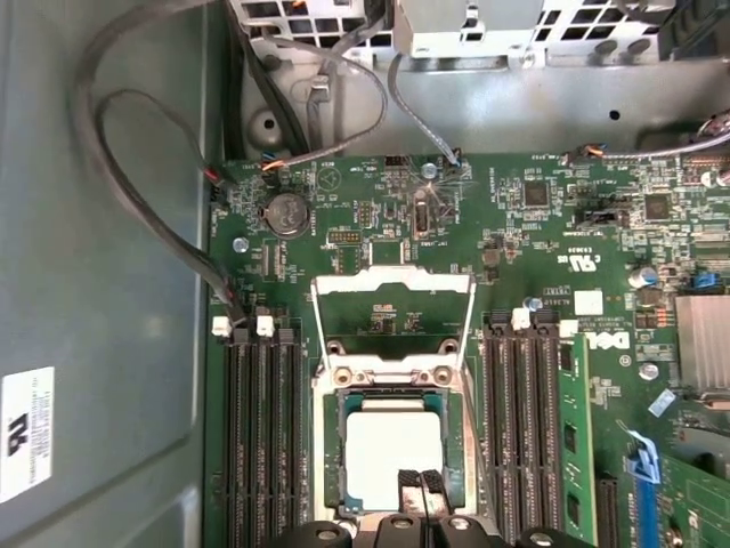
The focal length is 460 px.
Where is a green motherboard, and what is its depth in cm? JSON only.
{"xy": [594, 262], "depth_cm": 21.7}
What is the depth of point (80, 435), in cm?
13.3
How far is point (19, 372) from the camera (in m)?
0.111
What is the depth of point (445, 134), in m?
0.242
